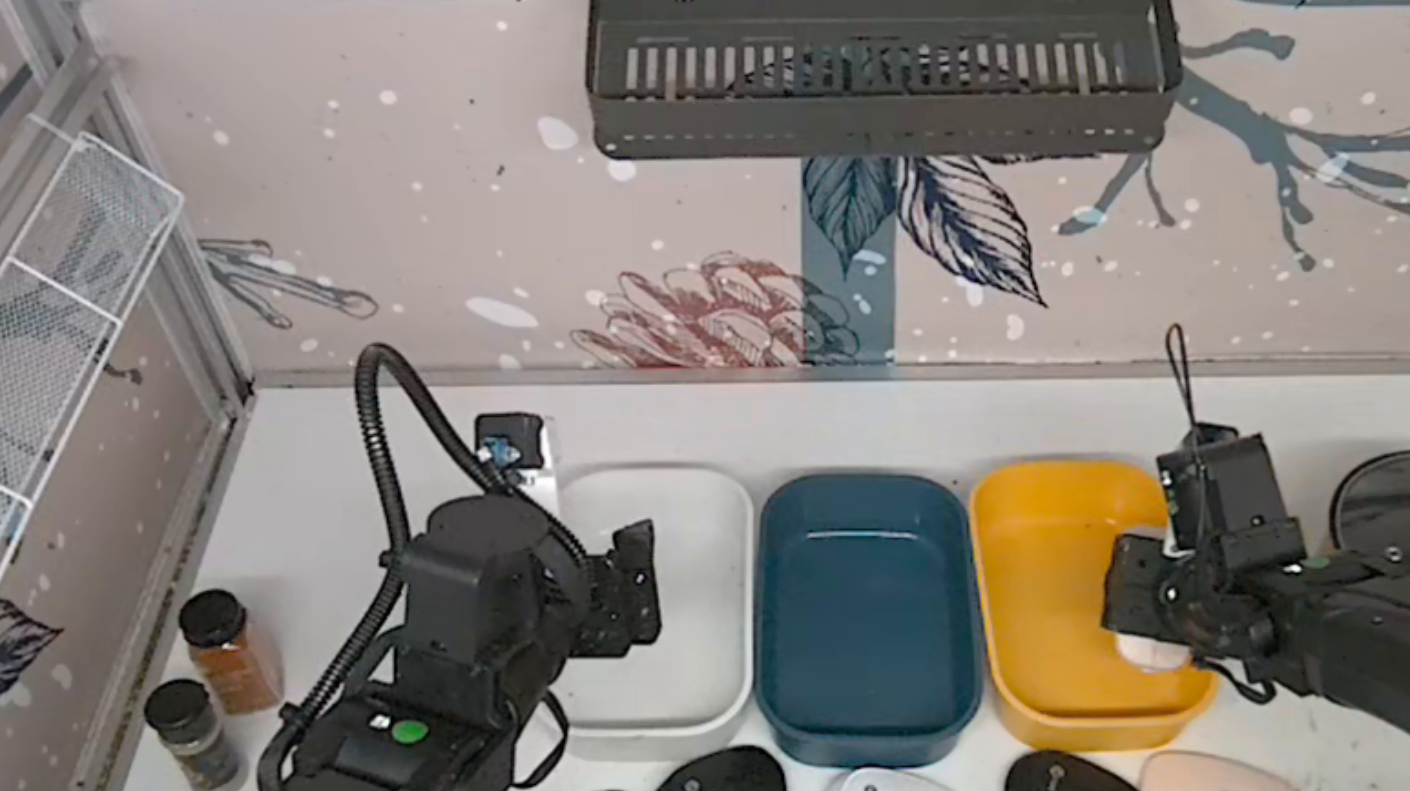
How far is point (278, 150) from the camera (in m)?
1.09
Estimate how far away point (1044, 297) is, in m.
1.23
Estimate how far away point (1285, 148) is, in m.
1.11
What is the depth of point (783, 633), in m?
1.04
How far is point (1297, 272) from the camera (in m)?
1.20
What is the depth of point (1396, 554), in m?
0.94
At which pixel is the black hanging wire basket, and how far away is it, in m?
(823, 59), 1.065 m
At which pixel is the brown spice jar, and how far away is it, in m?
(238, 662), 0.967 m
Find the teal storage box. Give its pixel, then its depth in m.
(867, 589), 1.076 m
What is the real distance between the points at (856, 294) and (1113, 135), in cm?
34.5
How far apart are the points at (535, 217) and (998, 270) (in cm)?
41.7
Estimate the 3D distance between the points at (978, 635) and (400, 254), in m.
0.62
